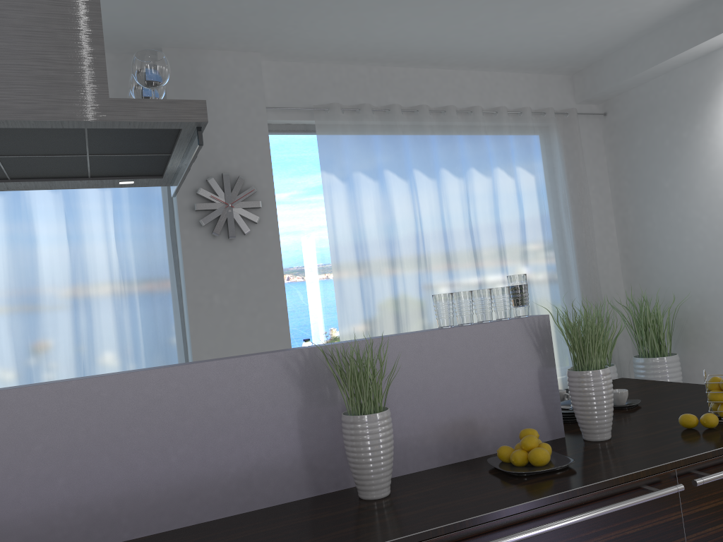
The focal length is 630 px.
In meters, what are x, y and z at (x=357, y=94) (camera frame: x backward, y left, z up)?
(-5.45, 0.03, 1.54)

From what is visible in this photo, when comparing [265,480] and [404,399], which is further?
[404,399]

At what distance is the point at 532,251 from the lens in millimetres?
5947

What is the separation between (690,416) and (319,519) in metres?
1.36

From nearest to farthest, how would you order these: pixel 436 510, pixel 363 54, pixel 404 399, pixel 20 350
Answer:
1. pixel 436 510
2. pixel 404 399
3. pixel 20 350
4. pixel 363 54

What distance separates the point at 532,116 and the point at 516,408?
14.8 feet

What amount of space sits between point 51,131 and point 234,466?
1143mm

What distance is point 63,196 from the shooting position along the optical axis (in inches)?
173

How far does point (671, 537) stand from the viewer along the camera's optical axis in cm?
180

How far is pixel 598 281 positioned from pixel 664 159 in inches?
50.4

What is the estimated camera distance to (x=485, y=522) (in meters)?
1.58

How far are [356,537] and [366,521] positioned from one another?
0.10 meters

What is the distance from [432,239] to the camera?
5517mm

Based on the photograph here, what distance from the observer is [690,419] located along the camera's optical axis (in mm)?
2165

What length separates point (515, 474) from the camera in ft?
6.11

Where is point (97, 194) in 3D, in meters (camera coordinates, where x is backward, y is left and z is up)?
(-4.48, 1.89, 0.55)

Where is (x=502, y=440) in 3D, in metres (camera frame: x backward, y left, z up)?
(-2.17, -0.49, -0.59)

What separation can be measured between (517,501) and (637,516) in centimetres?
40

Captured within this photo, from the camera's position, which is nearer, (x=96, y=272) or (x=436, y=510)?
(x=436, y=510)

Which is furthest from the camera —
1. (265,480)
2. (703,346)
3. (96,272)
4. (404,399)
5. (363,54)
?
(703,346)

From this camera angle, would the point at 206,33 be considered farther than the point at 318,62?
No

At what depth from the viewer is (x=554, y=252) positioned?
6060 mm

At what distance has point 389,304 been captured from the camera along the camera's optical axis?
5276mm
